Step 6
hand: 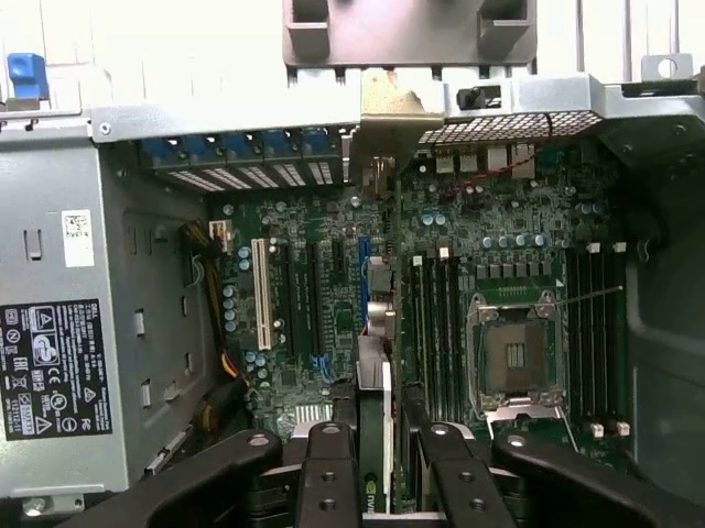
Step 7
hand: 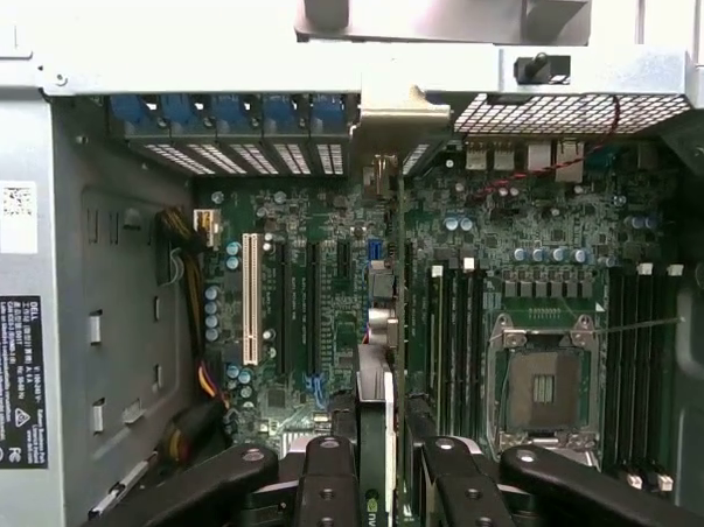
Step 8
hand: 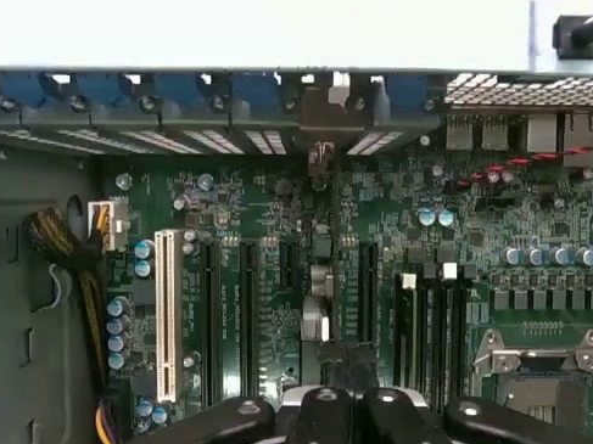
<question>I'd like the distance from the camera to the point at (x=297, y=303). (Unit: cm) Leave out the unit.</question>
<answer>25.2</answer>
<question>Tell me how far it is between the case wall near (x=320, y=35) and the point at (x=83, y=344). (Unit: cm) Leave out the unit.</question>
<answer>20.9</answer>
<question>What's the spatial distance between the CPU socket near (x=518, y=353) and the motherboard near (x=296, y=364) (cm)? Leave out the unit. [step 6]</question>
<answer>17.8</answer>
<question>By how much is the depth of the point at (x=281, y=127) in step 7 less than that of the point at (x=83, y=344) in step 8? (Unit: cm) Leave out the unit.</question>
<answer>4.5</answer>
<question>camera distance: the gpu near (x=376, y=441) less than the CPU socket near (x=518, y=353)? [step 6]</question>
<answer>yes</answer>
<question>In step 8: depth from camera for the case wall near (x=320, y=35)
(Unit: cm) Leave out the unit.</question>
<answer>9.9</answer>
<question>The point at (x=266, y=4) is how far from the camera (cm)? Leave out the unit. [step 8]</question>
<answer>9.8</answer>
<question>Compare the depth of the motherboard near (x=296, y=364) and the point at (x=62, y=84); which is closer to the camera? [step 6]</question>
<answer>point at (x=62, y=84)</answer>
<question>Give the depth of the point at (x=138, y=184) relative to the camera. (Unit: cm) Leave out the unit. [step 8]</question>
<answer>25.0</answer>
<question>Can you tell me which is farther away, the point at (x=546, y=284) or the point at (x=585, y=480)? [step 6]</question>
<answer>point at (x=546, y=284)</answer>
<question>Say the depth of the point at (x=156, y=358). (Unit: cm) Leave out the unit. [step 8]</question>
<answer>24.4</answer>
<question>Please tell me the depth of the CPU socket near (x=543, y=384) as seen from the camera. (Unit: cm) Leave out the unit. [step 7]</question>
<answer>31.2</answer>
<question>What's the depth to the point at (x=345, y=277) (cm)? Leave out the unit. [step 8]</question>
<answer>25.0</answer>
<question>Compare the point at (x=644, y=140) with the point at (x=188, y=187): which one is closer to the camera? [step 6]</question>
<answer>point at (x=644, y=140)</answer>
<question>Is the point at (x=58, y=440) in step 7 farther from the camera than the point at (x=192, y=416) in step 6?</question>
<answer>no</answer>
